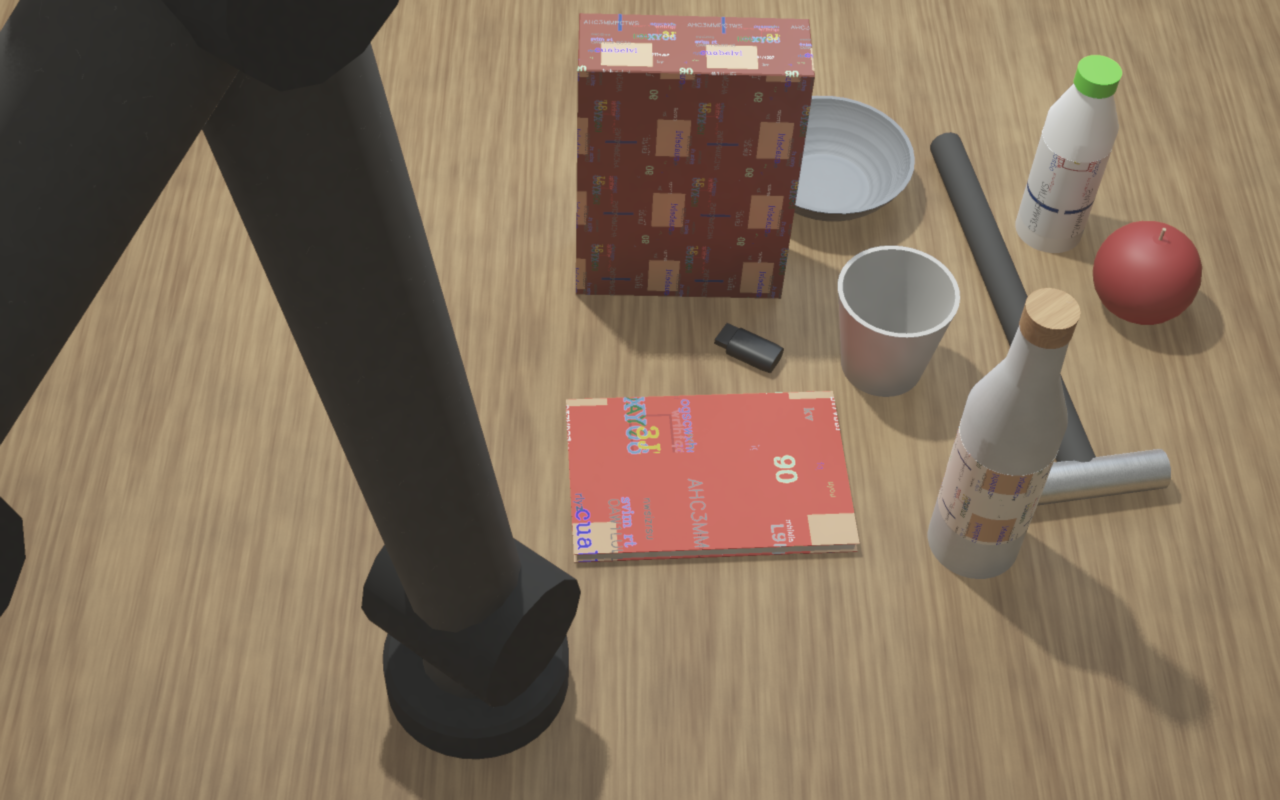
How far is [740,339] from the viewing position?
1.203 m

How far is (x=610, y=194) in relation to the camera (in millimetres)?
1160

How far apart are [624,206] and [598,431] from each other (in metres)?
0.155

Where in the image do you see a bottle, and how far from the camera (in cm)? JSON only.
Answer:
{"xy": [1006, 445], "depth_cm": 99.4}

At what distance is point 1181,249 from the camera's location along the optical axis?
3.931 feet

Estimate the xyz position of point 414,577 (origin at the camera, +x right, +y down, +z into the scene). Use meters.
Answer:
(-0.116, 0.091, 0.877)

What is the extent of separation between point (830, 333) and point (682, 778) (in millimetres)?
365

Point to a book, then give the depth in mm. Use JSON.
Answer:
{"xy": [708, 477], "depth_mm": 1133}

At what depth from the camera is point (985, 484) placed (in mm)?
1027

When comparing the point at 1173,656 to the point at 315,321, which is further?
the point at 1173,656

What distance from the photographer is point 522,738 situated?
100.6 centimetres

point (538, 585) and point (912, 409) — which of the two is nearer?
point (538, 585)

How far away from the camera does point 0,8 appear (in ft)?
4.634

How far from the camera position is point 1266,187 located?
52.61 inches

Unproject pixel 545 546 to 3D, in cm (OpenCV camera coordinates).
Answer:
(-6.1, 9.5, 110.7)

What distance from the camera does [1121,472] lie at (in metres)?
1.129

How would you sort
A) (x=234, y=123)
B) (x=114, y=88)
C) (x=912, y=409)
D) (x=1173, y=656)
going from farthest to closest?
(x=912, y=409)
(x=1173, y=656)
(x=234, y=123)
(x=114, y=88)

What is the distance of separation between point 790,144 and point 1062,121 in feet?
0.698

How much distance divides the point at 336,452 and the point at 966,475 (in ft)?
1.367
